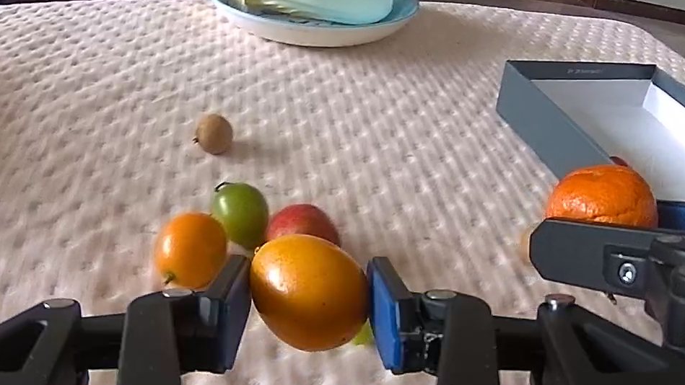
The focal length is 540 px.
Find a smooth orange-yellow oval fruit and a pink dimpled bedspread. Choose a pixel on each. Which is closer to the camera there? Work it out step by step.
Smooth orange-yellow oval fruit: pixel (310, 292), depth ≈ 13.5 cm
Pink dimpled bedspread: pixel (23, 153), depth ≈ 30.3 cm
Comparison: 13.5 < 30.3
Closer to the camera: smooth orange-yellow oval fruit
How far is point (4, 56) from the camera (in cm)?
41.2
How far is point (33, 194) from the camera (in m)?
0.272
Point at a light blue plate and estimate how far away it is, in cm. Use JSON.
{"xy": [402, 16], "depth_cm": 48.3}
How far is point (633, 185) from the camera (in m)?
0.142
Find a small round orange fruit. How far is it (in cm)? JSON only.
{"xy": [190, 249], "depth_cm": 22.2}
